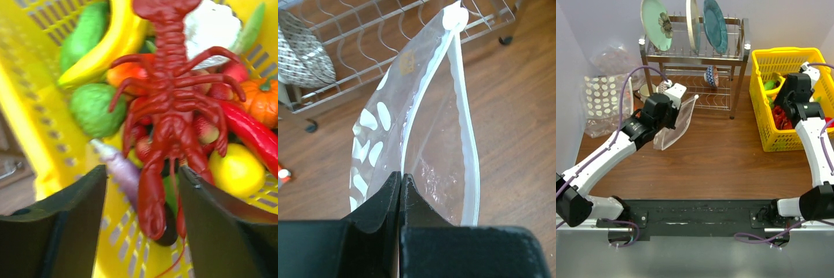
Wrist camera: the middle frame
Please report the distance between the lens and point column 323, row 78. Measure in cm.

35.8 cm

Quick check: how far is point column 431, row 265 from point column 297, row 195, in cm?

41.7 cm

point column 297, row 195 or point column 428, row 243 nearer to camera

Point column 428, row 243

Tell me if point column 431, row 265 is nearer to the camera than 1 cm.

No

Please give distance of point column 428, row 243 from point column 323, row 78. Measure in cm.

37.6 cm

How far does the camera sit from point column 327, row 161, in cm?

39.2 cm

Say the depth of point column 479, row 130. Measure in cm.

38.3 cm

